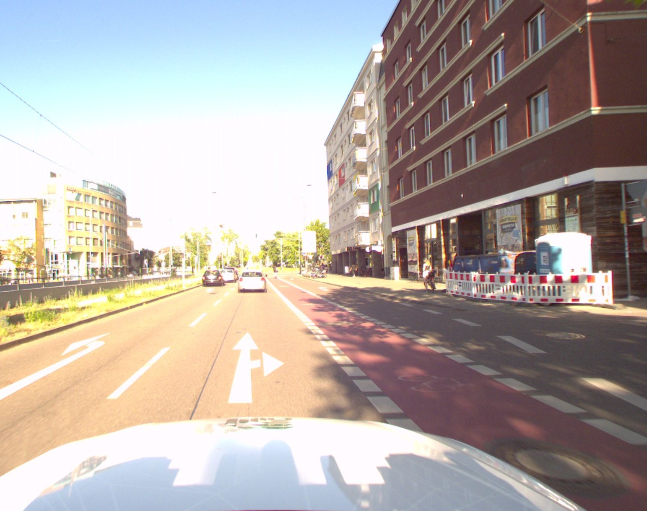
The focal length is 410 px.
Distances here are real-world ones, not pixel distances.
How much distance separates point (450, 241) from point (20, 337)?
23.8 m

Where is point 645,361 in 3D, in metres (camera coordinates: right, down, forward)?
(4.64, 1.57, 6.94)

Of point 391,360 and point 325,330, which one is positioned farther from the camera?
point 325,330

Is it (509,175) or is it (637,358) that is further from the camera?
(509,175)

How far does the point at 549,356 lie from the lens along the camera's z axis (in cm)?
721

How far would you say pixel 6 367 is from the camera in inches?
215

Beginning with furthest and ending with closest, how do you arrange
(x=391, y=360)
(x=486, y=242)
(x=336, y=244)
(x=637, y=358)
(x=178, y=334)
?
(x=336, y=244)
(x=486, y=242)
(x=178, y=334)
(x=637, y=358)
(x=391, y=360)

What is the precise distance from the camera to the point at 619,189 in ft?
50.5

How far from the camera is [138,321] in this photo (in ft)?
35.5

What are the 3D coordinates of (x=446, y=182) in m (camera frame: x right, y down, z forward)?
(6.91, -4.27, 25.80)

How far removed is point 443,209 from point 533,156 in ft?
27.2

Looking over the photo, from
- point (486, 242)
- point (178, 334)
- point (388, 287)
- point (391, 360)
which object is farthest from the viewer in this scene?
point (388, 287)

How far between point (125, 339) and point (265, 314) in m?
5.65

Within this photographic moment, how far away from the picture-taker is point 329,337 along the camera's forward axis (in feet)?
29.0

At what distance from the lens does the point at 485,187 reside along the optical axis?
21.8m

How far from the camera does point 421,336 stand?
9.01 metres

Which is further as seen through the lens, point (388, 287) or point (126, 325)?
point (388, 287)

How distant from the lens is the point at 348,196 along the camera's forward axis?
51905mm

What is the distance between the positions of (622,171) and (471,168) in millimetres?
7960

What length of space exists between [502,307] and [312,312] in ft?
21.3

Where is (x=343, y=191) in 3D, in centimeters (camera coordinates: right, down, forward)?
(205, -831, 5547)

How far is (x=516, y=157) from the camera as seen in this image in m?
19.5

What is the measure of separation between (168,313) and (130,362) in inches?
292
